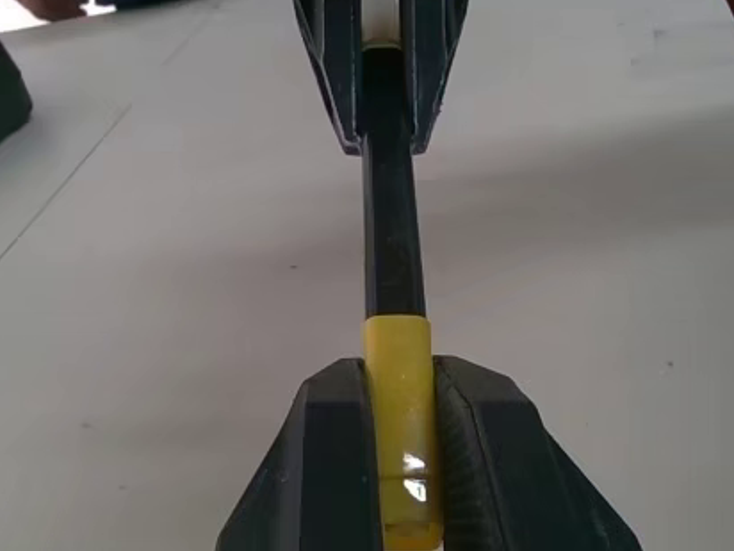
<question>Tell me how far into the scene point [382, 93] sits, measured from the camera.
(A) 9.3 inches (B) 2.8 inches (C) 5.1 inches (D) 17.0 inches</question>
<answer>(C) 5.1 inches</answer>
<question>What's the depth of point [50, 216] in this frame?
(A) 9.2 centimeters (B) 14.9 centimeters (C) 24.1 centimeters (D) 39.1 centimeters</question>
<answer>(D) 39.1 centimeters</answer>
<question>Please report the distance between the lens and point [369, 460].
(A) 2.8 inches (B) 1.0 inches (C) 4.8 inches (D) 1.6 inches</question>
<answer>(A) 2.8 inches</answer>
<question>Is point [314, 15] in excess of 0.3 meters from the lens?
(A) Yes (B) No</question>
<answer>(B) No</answer>
